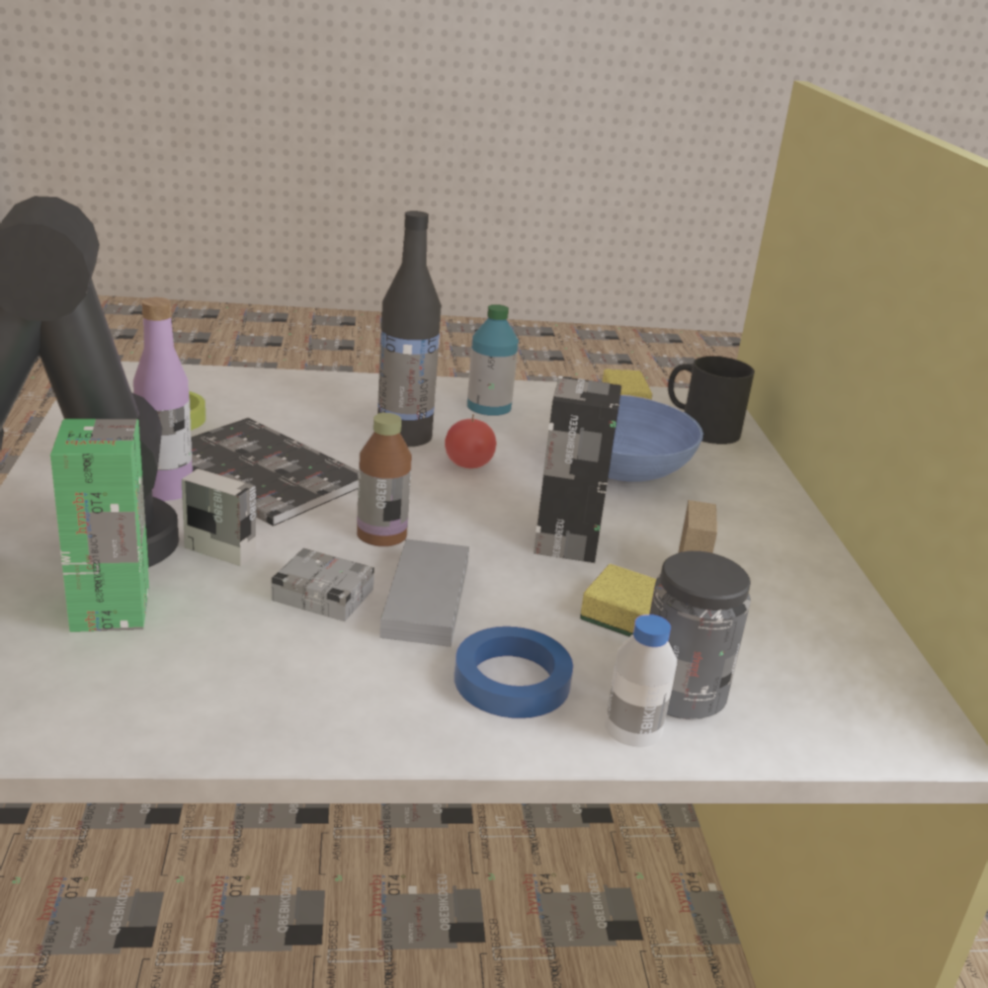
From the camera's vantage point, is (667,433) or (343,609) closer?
(343,609)

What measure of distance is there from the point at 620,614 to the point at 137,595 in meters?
0.47

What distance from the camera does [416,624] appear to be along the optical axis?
107.5 centimetres

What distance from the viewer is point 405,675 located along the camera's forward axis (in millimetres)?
1039

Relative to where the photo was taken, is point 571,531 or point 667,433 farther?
point 667,433

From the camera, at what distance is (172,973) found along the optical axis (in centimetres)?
150.7

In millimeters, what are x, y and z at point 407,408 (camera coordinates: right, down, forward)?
(-113, -111, 1443)

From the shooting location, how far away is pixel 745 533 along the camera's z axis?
1.34m

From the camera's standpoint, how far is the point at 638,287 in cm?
401.1

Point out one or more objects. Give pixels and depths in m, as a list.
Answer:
- box (576,468): 1.198 m

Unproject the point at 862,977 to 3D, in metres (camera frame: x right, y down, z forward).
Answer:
(0.416, 0.547, 1.253)

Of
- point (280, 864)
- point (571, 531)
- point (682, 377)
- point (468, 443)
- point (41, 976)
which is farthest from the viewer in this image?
point (682, 377)

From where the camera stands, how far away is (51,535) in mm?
1201

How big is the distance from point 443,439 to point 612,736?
617 millimetres

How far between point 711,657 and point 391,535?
0.41 meters

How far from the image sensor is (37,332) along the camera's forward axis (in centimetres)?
103.6

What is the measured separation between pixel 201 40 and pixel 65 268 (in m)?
2.85

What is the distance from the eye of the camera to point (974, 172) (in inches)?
42.45
